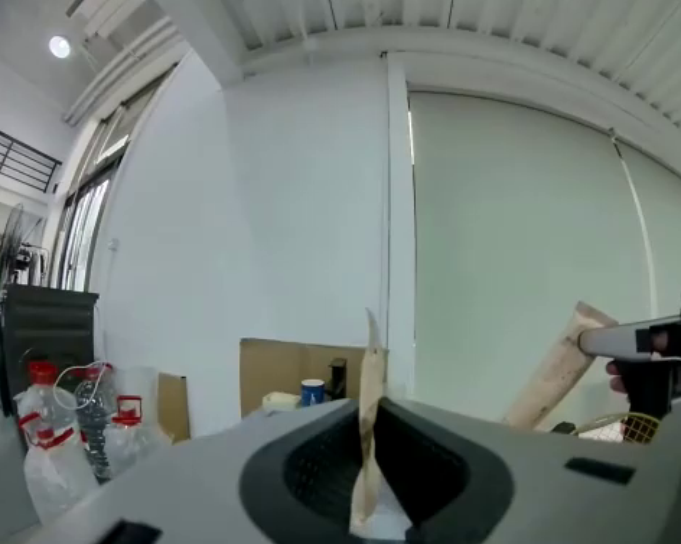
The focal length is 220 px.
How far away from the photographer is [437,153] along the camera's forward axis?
41.56 inches

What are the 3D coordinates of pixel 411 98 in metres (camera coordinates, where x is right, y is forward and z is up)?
(0.424, 1.173, 1.132)

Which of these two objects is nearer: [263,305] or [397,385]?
[397,385]

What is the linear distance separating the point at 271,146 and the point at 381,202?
67.5 cm

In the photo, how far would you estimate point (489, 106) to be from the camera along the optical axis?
106.9cm

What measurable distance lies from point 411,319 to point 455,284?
1.107 feet

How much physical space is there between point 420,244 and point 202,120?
1.68m

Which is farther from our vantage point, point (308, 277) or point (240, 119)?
point (240, 119)

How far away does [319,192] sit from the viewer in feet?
3.12

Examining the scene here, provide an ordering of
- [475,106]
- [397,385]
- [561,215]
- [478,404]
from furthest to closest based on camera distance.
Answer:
[475,106]
[561,215]
[478,404]
[397,385]

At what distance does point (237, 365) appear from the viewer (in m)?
0.86

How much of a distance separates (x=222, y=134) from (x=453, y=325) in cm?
167.7

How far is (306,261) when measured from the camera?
0.90 meters

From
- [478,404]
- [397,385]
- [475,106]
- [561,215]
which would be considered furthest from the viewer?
[475,106]

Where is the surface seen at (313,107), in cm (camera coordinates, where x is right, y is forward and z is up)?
(-16.6, 108.2, 91.8)

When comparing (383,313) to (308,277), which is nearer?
(383,313)

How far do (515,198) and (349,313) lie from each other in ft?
3.46

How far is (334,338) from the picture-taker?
0.81 metres

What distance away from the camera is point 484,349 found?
32.00 inches

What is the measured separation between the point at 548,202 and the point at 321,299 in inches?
52.10

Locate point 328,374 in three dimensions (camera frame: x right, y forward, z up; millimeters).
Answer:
(-50, 736, -370)

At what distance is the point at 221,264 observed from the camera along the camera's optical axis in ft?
3.21

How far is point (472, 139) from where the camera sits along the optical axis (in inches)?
40.86
